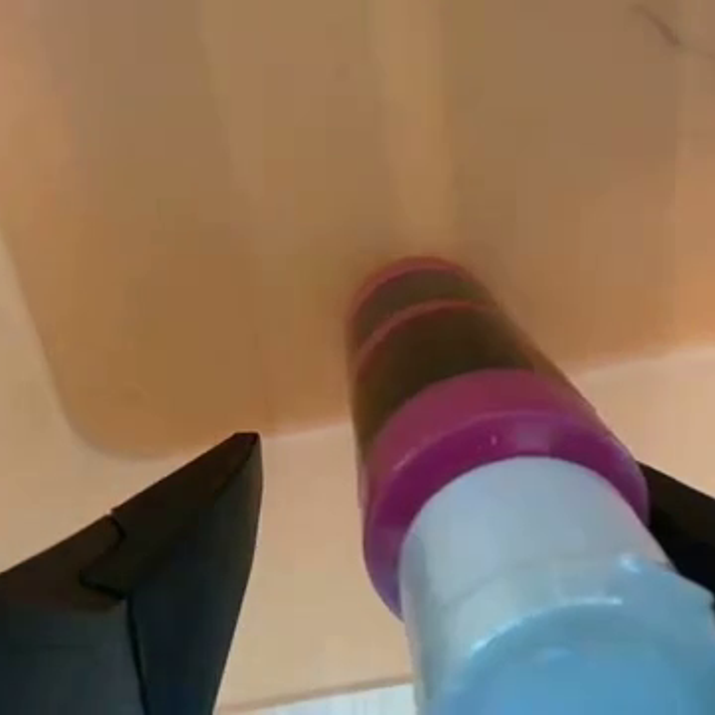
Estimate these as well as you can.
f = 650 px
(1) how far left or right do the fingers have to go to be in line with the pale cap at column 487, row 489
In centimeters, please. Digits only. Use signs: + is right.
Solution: +0.4
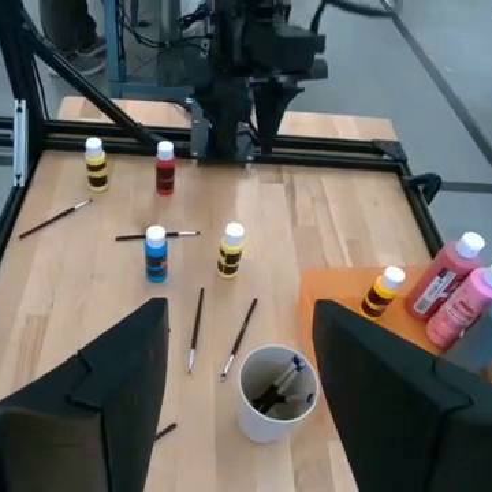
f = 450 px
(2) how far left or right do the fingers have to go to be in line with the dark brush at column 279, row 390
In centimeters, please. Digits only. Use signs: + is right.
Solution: +7.6
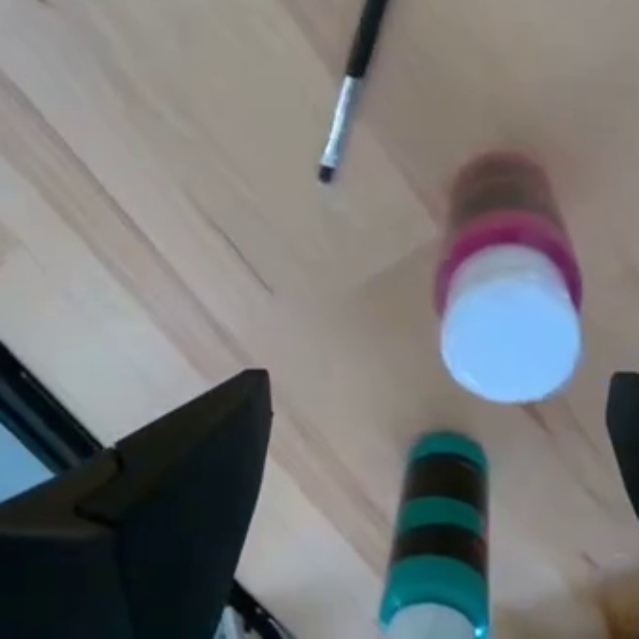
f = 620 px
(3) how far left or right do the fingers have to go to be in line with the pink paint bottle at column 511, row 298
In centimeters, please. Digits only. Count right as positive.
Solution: +1.2
